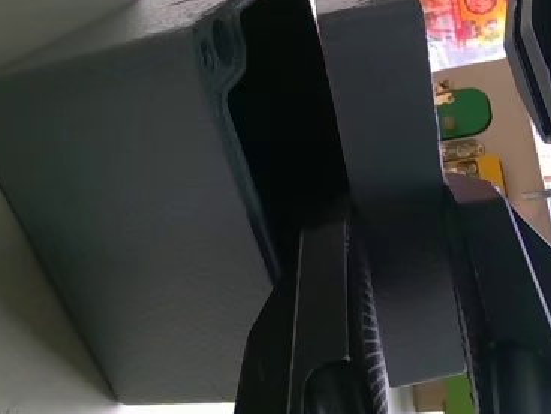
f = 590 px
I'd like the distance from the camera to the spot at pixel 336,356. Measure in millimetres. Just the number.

65

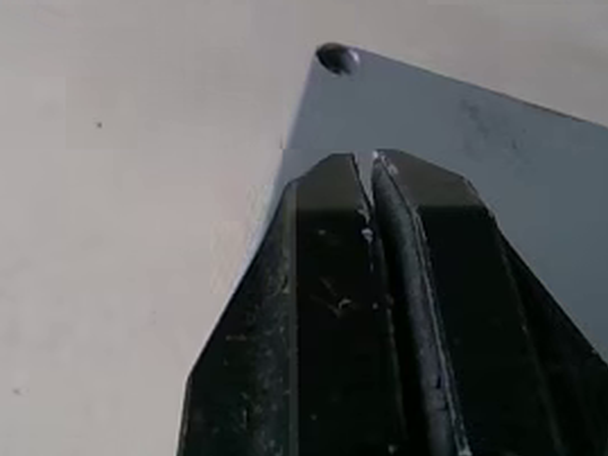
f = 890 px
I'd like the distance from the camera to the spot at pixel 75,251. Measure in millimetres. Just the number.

188

